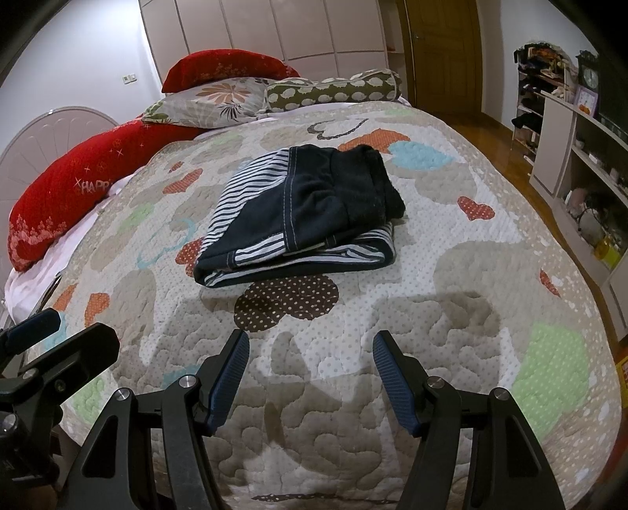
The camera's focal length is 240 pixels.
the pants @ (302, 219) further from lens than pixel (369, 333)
Yes.
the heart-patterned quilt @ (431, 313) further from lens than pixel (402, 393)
Yes.
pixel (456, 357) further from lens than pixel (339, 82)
No.
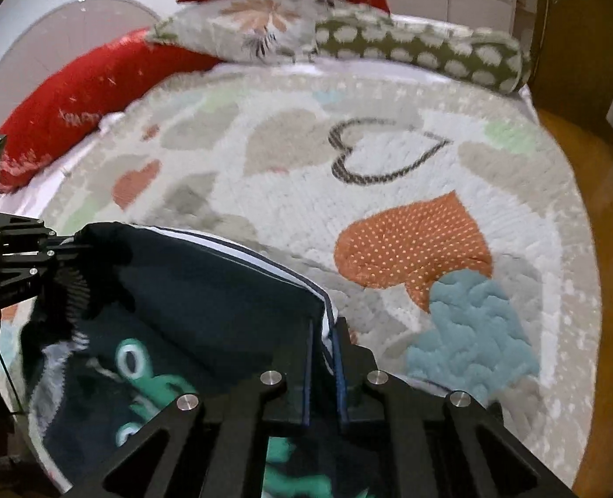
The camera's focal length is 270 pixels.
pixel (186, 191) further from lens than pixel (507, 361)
Yes.
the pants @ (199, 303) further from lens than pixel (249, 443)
Yes.
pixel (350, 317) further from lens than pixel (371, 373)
Yes.
